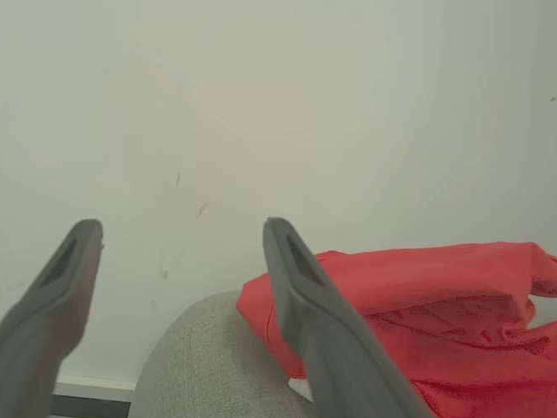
Which one's further back, the pale wall seen at <164, 54> or the seat seen at <214, 389>? pale wall
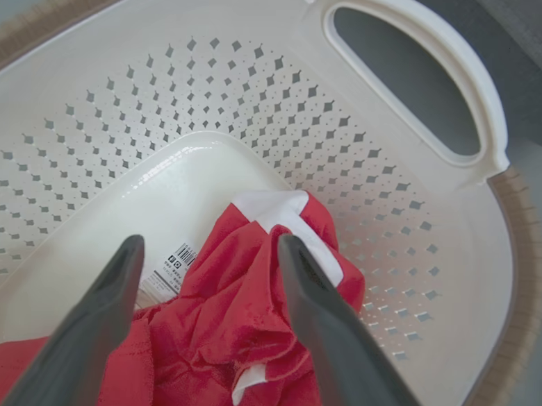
Which one's further back, the perforated basket wall seen at <42, 178> or the barcode label seen at <175, 267>? barcode label
